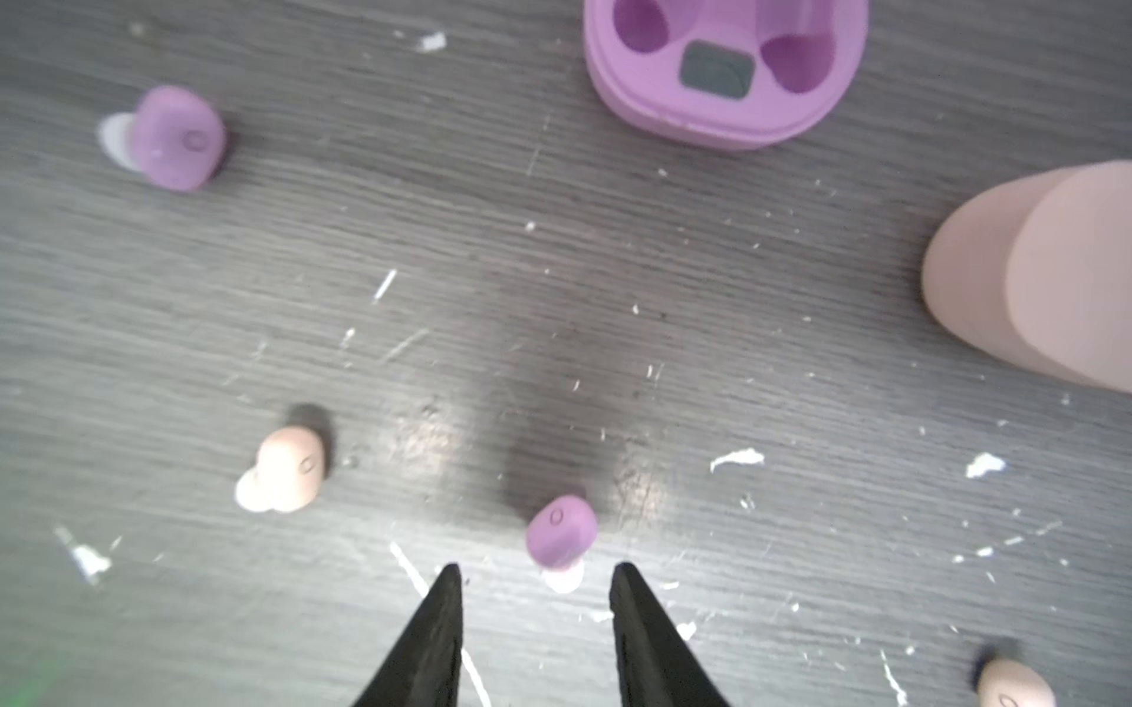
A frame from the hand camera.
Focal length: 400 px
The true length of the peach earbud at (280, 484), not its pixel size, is 2.5 centimeters.
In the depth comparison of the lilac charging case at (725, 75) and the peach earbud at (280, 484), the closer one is the lilac charging case.
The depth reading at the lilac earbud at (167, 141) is 9.1 centimeters.
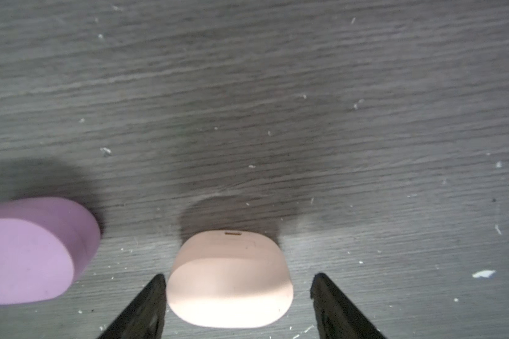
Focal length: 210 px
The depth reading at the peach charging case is 9.2 centimeters.
